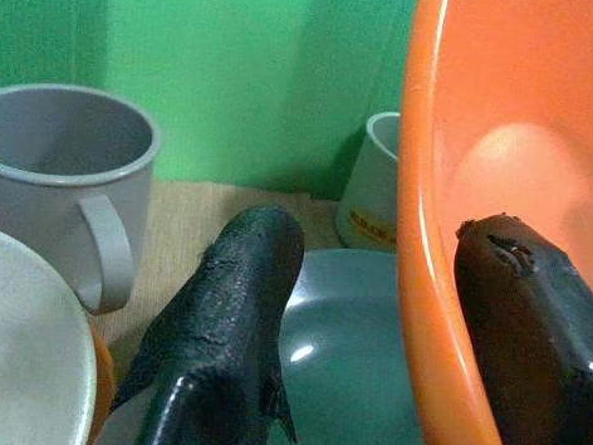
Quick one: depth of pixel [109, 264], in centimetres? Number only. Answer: 22
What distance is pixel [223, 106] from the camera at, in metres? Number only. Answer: 0.34
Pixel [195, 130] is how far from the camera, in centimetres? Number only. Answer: 34
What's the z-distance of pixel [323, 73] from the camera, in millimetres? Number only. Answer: 333
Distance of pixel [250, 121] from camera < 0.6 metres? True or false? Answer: True.
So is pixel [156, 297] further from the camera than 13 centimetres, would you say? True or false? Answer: True.
